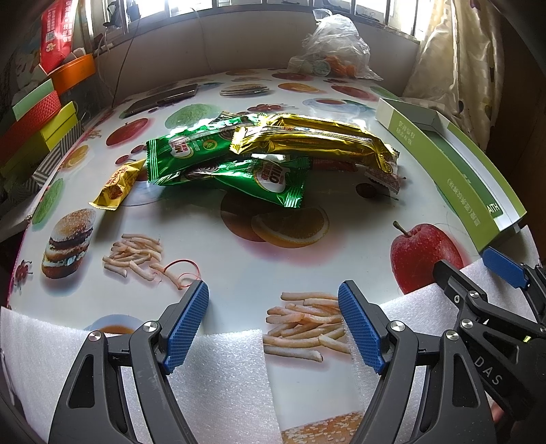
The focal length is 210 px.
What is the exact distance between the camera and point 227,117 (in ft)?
0.716

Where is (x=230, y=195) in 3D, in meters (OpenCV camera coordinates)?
(-0.033, -0.027, 0.165)

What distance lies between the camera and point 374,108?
0.973ft

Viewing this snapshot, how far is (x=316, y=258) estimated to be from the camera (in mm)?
134

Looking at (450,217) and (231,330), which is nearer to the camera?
(231,330)

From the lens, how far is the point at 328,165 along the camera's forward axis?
0.180 m

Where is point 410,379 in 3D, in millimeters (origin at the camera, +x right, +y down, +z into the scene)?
(43, 46, 41)

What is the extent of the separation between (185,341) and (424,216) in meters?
0.202

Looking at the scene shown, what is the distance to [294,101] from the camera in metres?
0.289

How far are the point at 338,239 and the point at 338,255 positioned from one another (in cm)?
1.3

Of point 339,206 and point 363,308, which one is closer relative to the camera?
point 363,308

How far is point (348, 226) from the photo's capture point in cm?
14.8

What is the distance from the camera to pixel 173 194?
0.167m

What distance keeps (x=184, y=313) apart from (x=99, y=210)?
16.6 centimetres

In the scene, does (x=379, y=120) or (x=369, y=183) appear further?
(x=379, y=120)

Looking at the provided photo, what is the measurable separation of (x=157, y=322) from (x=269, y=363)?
0.207 feet

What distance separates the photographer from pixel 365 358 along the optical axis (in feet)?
0.232

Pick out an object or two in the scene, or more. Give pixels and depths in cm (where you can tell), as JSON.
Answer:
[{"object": "small yellow packet", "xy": [118, 184], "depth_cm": 15.3}, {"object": "table", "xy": [273, 260], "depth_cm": 13.3}, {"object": "open green box", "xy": [454, 161]}, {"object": "clear plastic bag", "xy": [334, 48]}]
